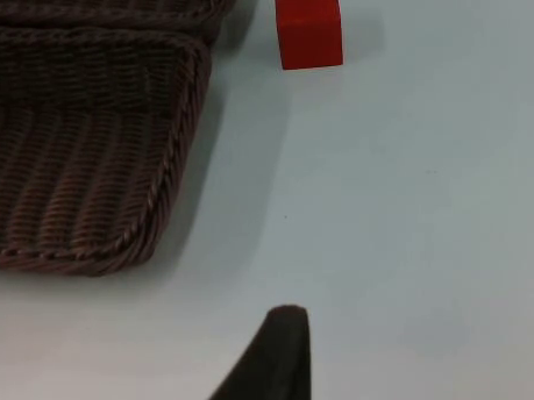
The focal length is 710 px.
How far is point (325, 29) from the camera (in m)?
0.545
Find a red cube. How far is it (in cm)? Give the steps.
Position in the image: (308, 25)
Edges: (277, 27), (341, 22)
Size in pixels = √((341 − 277)² + (27 − 22)²) = 64 px
True size ≈ 4.9 cm
Depth = focal length × true size ÷ size in pixels = 710 × 4.9 ÷ 64 = 54.4 cm
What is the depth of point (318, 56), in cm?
56.6
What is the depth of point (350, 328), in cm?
42.4
